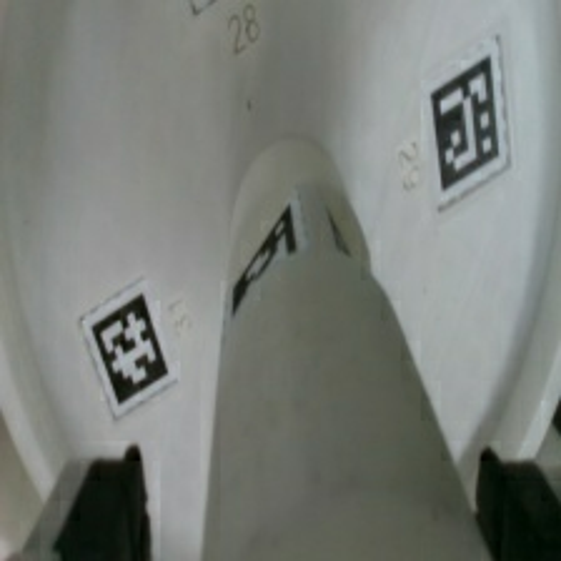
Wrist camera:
Do you think the post at (326, 351) or the disc at (151, 176) is closer to the camera? Format: JSON
=> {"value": "post"}
Do you think pixel (254, 329) or pixel (324, 151) is closer to the camera? Format: JSON
=> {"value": "pixel (254, 329)"}
Do you think pixel (299, 63) or pixel (291, 204) is closer to the camera? Format: JSON
=> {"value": "pixel (291, 204)"}
Quick one: depth of pixel (126, 209)? I need it in inches. Format: JSON
=> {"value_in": 5.1}
Guess how far pixel (18, 78) is from the lens. I need it in inches. Format: JSON
=> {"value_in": 4.7}
How far does the post at (326, 351) sit from the disc at (151, 176)? I need it in inches. Format: JSON
=> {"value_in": 3.5}
